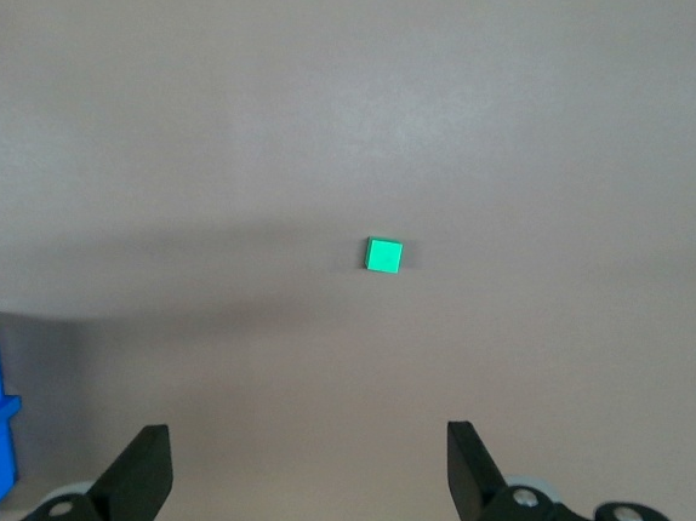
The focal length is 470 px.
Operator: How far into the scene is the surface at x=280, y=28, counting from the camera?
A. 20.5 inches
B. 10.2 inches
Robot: A. 20.5 inches
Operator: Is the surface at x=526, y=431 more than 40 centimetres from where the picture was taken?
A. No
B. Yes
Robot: B. Yes
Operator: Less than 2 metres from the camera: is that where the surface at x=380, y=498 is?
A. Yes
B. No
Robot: A. Yes
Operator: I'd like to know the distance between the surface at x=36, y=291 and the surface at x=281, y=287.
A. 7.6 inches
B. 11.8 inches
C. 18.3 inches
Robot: B. 11.8 inches
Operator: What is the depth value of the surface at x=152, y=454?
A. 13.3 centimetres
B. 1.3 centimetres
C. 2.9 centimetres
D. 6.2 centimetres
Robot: A. 13.3 centimetres
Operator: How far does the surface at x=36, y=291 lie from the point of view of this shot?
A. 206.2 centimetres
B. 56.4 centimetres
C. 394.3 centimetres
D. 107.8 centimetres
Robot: B. 56.4 centimetres
